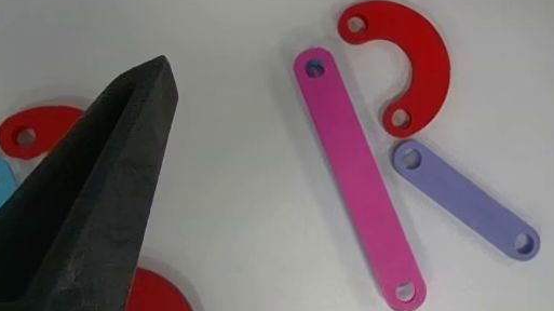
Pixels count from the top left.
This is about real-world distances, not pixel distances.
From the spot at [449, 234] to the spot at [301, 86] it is 103 millimetres.
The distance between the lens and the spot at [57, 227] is 94 millimetres.
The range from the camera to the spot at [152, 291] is 330 millimetres.
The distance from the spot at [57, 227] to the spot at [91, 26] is 257 millimetres.
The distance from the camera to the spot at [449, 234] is 339 millimetres.
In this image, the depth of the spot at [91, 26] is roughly 335 millimetres.
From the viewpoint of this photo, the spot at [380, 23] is 333 millimetres away.
